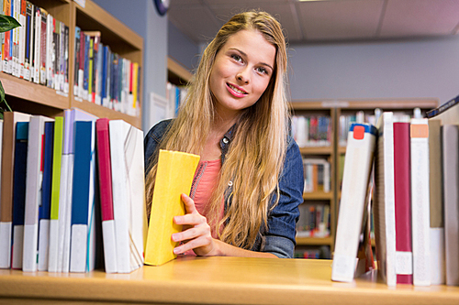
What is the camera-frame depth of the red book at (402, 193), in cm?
64.0
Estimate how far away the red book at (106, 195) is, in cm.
69.2
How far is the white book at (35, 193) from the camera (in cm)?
69.5
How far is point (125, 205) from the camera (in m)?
0.701
